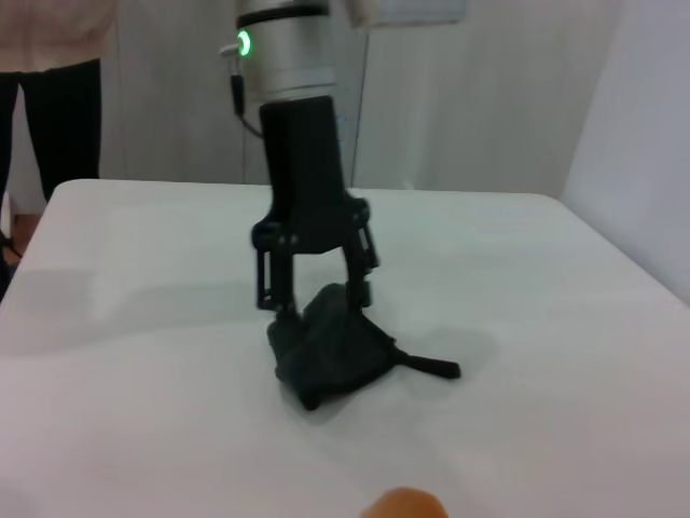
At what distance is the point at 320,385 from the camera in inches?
16.19

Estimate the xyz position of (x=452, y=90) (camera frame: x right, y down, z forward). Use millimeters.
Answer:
(210, -360, 1375)

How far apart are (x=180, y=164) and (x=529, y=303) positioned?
147.1cm

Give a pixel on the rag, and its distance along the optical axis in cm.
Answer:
(329, 348), 44.1 cm

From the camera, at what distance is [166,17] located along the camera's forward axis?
1675 mm

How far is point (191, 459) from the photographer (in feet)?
1.218

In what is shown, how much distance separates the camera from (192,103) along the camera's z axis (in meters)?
1.782

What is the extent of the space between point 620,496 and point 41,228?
503 mm

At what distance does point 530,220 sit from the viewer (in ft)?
2.521

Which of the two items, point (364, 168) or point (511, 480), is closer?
point (511, 480)

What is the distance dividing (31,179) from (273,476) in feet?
5.613

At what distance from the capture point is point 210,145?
1.844 meters

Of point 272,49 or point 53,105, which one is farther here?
point 53,105

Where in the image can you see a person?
(54, 64)

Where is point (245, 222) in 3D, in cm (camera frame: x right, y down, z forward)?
(-10.7, -3.9, 65.2)

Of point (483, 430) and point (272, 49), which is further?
point (483, 430)

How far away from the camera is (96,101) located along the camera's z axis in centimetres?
130.8

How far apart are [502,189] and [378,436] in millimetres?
865

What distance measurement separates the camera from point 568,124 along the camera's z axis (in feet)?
3.348
